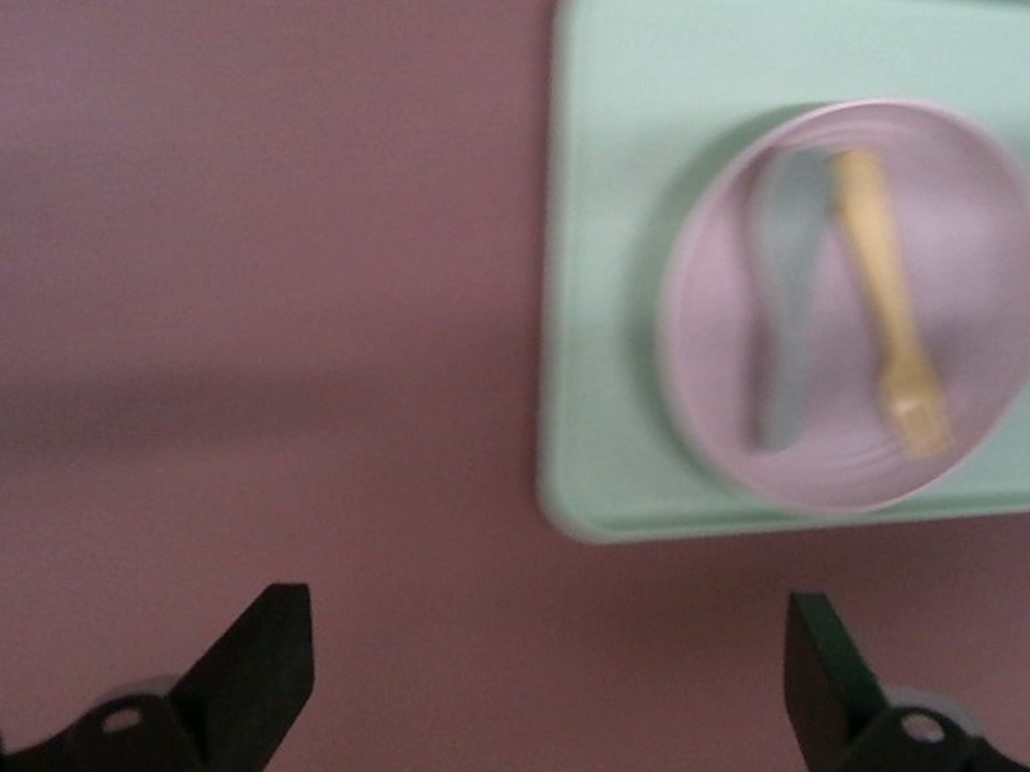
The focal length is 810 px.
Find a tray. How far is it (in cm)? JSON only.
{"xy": [688, 48], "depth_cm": 34.7}
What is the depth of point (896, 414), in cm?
39.4
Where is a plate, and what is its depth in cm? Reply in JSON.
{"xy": [974, 241], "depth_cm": 39.0}
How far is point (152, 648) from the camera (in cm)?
35.5
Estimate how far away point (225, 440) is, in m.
0.342
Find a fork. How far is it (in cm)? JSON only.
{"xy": [914, 407], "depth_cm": 39.3}
